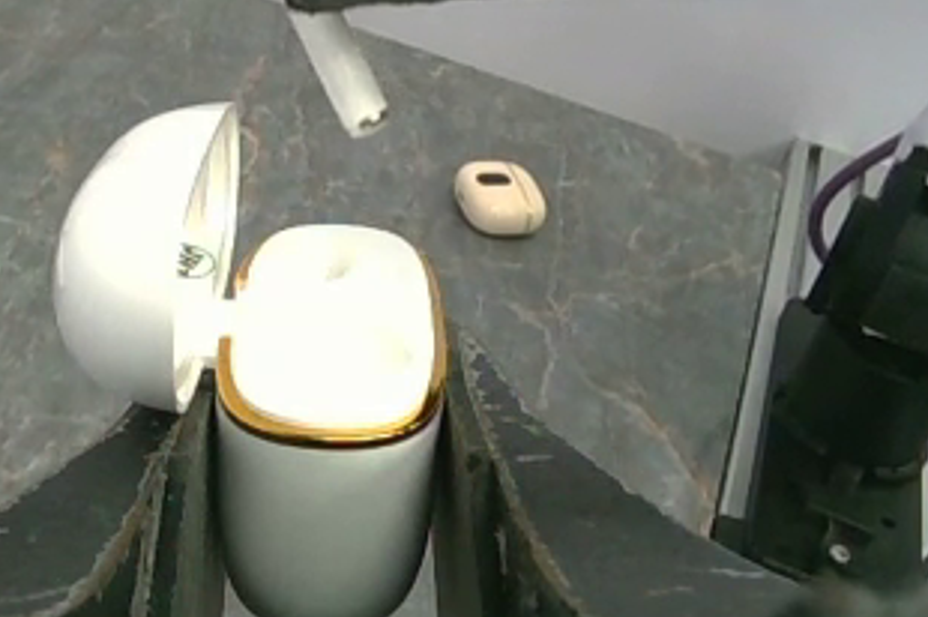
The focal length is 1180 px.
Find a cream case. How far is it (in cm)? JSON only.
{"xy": [321, 348], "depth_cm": 11.5}
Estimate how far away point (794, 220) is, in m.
0.703
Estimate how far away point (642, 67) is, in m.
0.802
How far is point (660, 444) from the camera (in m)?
0.522
